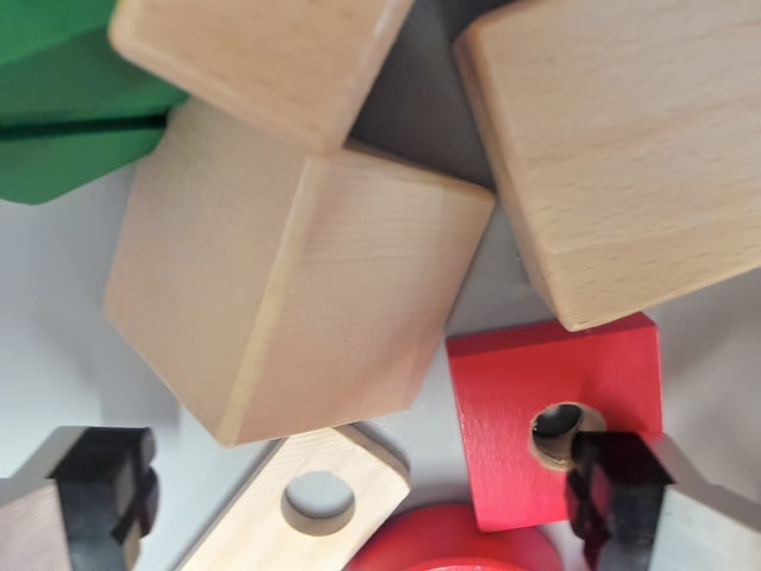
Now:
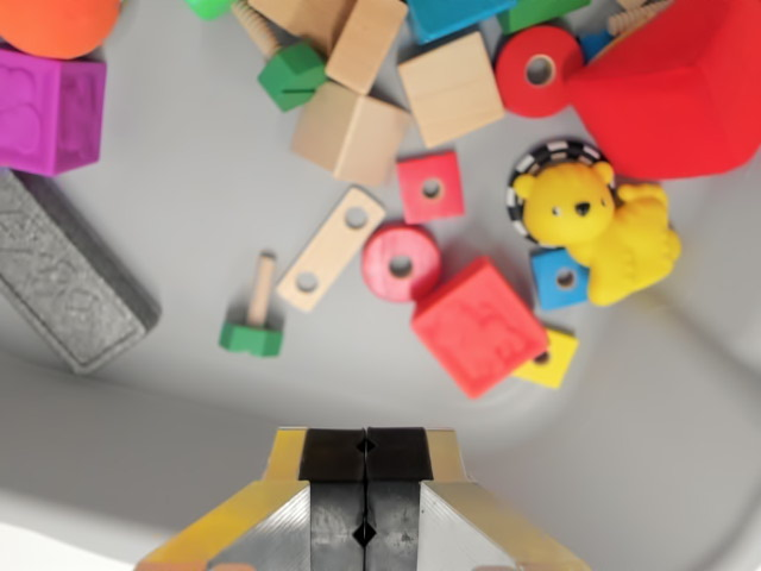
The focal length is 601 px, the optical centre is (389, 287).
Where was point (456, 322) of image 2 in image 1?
out of view
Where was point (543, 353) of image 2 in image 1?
out of view
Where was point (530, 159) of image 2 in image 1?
out of view
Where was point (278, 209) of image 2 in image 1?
hidden
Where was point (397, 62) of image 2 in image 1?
[456, 19]
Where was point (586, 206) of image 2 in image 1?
out of view
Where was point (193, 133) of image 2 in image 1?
out of view
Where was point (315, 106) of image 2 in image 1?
[168, 181]
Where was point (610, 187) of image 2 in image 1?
out of view
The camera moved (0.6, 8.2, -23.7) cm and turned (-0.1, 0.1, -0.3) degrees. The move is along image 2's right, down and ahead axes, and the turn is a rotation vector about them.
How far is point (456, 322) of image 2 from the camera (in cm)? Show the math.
Match in image 1: out of view, so can't triangulate
Depth ≈ 32.0 cm
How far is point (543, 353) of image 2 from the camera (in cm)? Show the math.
Match in image 1: out of view, so can't triangulate
Depth ≈ 37.5 cm
